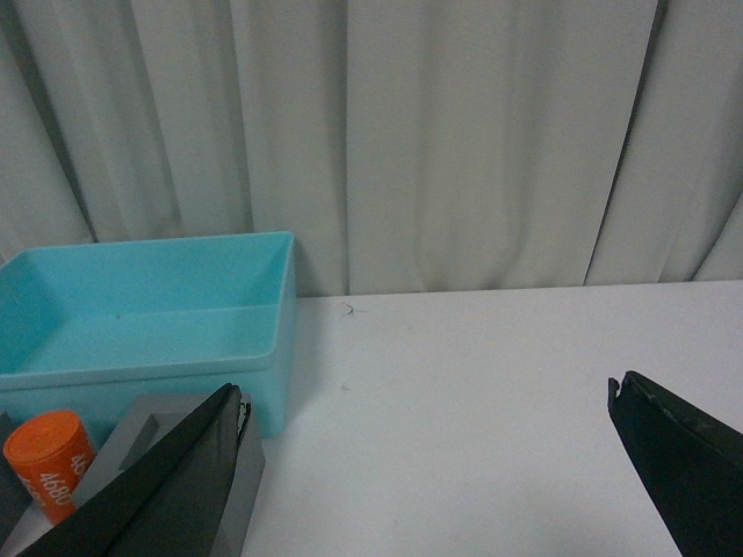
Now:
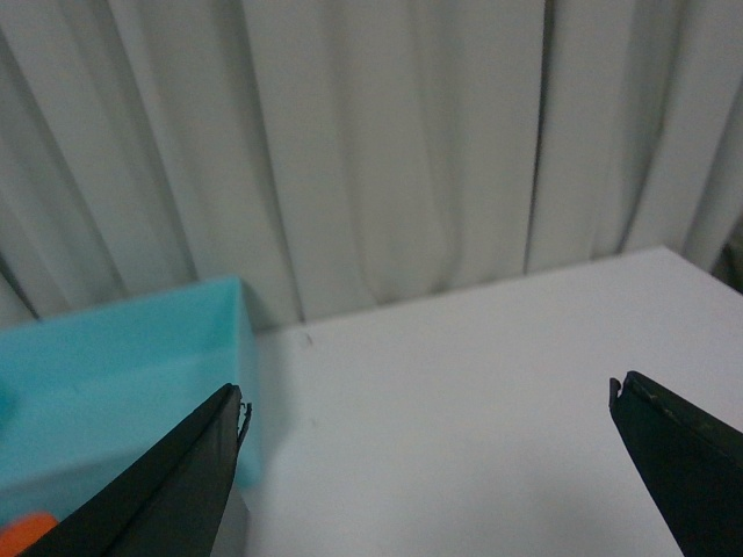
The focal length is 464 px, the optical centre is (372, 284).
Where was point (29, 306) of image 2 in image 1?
[90, 227]
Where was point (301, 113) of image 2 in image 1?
[388, 70]
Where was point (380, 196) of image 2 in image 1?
[450, 173]
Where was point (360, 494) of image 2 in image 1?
[381, 465]
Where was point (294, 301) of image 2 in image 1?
[343, 269]
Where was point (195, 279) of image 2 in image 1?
[251, 230]
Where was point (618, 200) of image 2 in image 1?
[701, 221]
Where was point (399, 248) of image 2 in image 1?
[460, 233]
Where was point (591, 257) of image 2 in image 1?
[660, 279]
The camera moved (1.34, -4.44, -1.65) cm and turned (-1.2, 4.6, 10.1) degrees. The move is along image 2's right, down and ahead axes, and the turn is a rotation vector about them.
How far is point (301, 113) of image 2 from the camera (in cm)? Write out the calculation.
In image 1: (388, 70)
Lens distortion: small
Without the rotation = (388, 70) rotated by (1.2, -4.6, -10.1) degrees = (312, 61)
Disparity in y = 61 - 113 = -52 px
Pixels from centre = 61 - 284 = -223 px
Depth = (focal length * move down - pixels from centre * move ahead) / disparity = (464 * (-4.44) - (-223) * (-1.65)) / (-52) = (-2060.16 - 367.95) / (-52) = -2428.11 / (-52) = 46.7 cm
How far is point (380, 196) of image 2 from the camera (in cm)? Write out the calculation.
In image 1: (450, 173)
Lens distortion: small
Without the rotation = (450, 173) rotated by (1.2, -4.6, -10.1) degrees = (391, 155)
Disparity in y = 155 - 196 = -41 px
Pixels from centre = 155 - 284 = -129 px
Depth = (focal length * move down - pixels from centre * move ahead) / disparity = (464 * (-4.44) - (-129) * (-1.65)) / (-41) = (-2060.16 - 212.85) / (-41) = -2273.01 / (-41) = 55.4 cm
